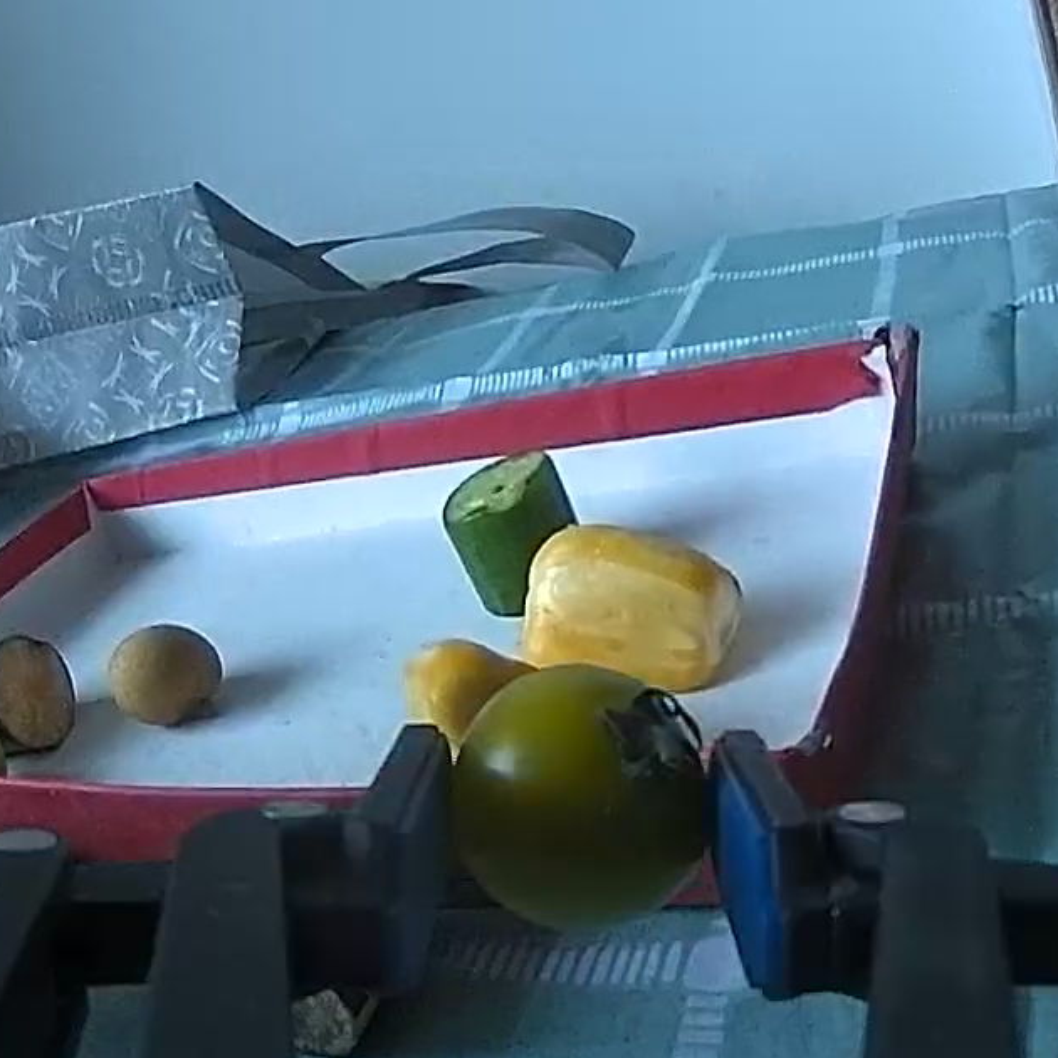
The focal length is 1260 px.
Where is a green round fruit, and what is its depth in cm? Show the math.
Pixel: (580, 773)
Edges: (580, 665), (580, 929)
Size in pixels = 929 - 665 = 264 px
True size ≈ 2.9 cm
Depth = focal length · true size / size in pixels = 1260 · 2.9 / 264 = 13.8 cm
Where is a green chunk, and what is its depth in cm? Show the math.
Pixel: (504, 508)
Edges: (460, 560), (571, 507)
Size in pixels = √((571 - 460)² + (560 - 507)²) = 123 px
True size ≈ 3.3 cm
Depth = focal length · true size / size in pixels = 1260 · 3.3 / 123 = 33.8 cm
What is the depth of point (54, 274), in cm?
60.3
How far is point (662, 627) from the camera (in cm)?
27.7
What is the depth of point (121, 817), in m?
0.246
